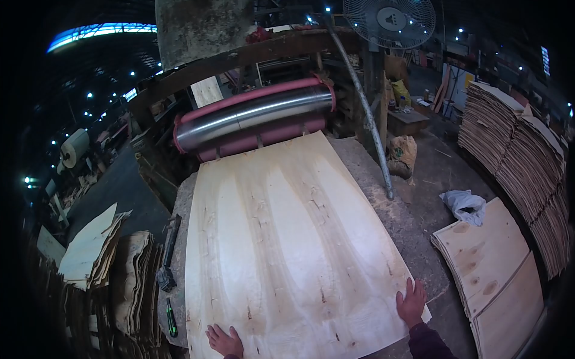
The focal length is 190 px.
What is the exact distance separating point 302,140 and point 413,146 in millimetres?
1260

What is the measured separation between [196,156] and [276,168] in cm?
82.9

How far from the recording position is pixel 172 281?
61.9cm

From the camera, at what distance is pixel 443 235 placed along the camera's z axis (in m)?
1.120

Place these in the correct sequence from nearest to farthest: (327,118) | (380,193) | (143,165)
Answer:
1. (380,193)
2. (143,165)
3. (327,118)

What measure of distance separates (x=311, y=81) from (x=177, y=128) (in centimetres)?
102.0

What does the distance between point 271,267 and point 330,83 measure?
116.2 cm

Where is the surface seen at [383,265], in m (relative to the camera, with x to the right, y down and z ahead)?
(0.341, 0.308, 0.548)

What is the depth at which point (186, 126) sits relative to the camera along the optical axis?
1101 millimetres

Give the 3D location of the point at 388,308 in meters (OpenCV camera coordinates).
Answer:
(0.321, 0.421, 0.428)

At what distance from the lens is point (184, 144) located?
3.655ft

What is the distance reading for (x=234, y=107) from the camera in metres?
1.152

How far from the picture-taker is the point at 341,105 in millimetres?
1336

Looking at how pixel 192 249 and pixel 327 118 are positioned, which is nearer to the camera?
pixel 192 249

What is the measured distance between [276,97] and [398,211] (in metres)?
0.984

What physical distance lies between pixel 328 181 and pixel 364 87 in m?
0.639

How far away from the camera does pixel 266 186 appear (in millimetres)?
966

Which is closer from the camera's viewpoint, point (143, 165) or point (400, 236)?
point (400, 236)

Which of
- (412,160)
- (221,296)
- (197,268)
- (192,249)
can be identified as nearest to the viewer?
(221,296)

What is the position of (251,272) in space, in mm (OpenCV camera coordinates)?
(-138, 349, 627)

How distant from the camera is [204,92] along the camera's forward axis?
13.573 feet

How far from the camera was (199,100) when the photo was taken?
13.387 ft

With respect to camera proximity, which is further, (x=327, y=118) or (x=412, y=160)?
(x=412, y=160)
